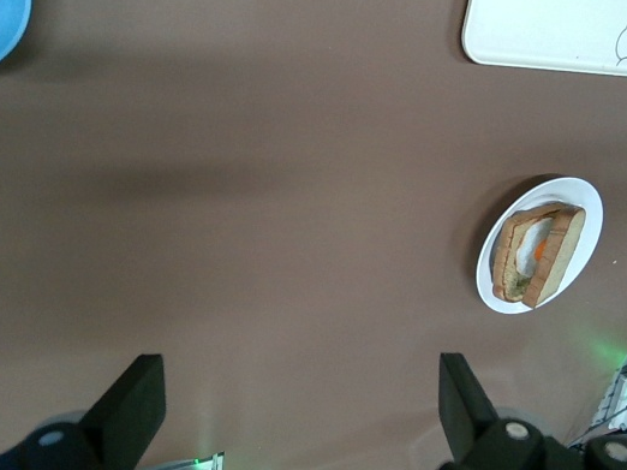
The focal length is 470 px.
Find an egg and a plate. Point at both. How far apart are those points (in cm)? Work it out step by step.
Egg: at (533, 242), depth ≈ 63.4 cm
Plate: at (571, 190), depth ≈ 63.8 cm
Difference in the image plane ≈ 8.9 cm
Depth difference = 63.8 − 63.4 = 0.4 cm
Straight-line distance = √(difference in the image plane² + depth difference²) = √(8.9² + 0.4²) = 8.9 cm
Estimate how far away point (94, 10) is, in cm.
36.9
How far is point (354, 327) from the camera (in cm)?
62.1
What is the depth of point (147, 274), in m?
0.48
